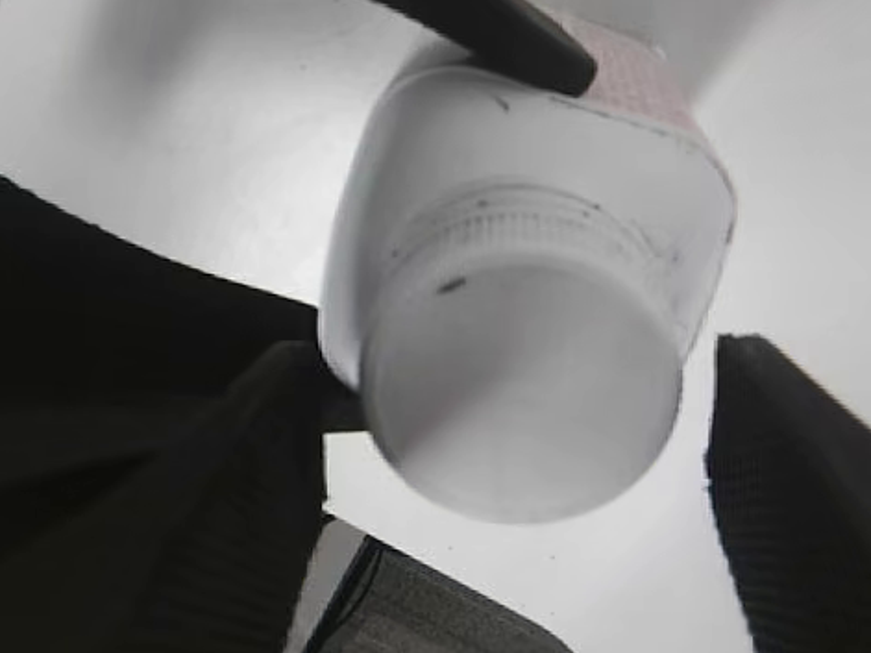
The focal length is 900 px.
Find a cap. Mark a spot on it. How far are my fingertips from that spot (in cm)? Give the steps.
Where the fingertips would meet: pixel (518, 408), depth: about 12.1 cm
Cap: pixel (520, 383), depth: about 10.5 cm
Forward = object depth - fingertip depth = 10.5 - 12.1 = -1.6 cm
Right of the fingertips: about 0.0 cm
Down from the fingertips: about -0.6 cm
Distance = sqrt(forward^2 + right^2 + down^2) = sqrt((-1.6)^2 + 0.0^2 + (-0.6)^2) = 1.7 cm
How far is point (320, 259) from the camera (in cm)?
24.4
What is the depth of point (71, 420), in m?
0.116
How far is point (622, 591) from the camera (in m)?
0.281
